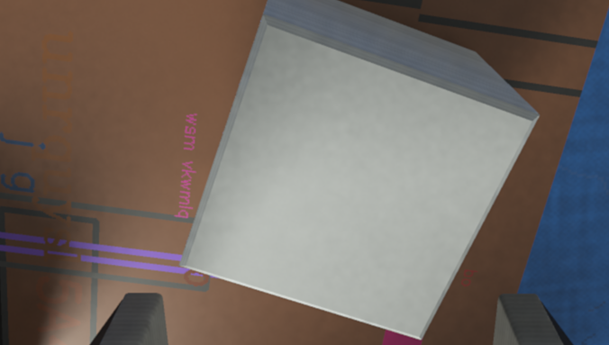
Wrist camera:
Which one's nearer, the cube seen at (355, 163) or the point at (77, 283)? the cube seen at (355, 163)
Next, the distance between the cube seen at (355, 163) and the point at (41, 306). 100 millimetres
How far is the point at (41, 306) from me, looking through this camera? 162 millimetres
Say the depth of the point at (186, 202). 151 millimetres
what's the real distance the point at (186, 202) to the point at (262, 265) 49 millimetres
